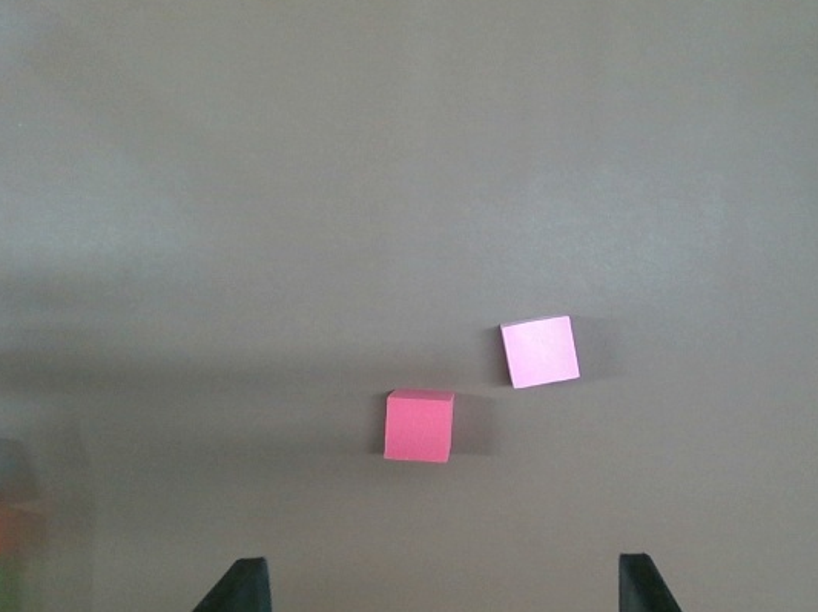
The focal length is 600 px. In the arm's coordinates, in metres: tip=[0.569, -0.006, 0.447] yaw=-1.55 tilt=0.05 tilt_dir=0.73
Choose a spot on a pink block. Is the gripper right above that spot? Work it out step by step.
Pink block: pixel (418, 414)
Where the gripper would land: (485, 371)
Offset right in the picture ≈ -0.063 m
Offset up in the picture ≈ -0.034 m
Picture right, in the arm's axes = (cos(yaw), sin(yaw)) = (cos(-1.55), sin(-1.55)) = (0.021, -1.000)
Picture up, in the arm's axes = (-sin(yaw), cos(yaw)) = (1.000, 0.021)
Move = offset right × picture right + offset up × picture up = -0.063 × (0.021, -1.000) + (-0.034) × (1.000, 0.021) = (-0.035, 0.062) m
Goal = tip + move = (0.569, -0.006) + (-0.035, 0.062) = (0.534, 0.056) m
Distance to move = √((-0.035)² + 0.062²) = 0.071 m
Lined up (within 0.02 m)? 0.071 ≥ 0.02, so no
